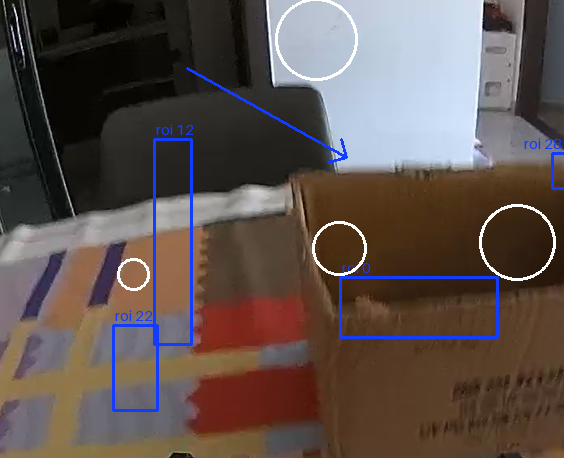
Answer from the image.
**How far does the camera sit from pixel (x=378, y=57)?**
136.0 centimeters

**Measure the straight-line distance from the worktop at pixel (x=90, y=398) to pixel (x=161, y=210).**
33.8 centimeters

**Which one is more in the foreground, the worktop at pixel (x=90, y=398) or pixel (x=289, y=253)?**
the worktop at pixel (x=90, y=398)

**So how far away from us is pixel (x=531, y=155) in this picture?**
272.5 centimeters

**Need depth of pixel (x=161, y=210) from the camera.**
68.2 centimeters

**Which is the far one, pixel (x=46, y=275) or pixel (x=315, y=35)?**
pixel (x=315, y=35)

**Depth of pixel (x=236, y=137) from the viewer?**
79.1 centimeters

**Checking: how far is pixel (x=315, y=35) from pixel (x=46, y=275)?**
101.6 centimeters

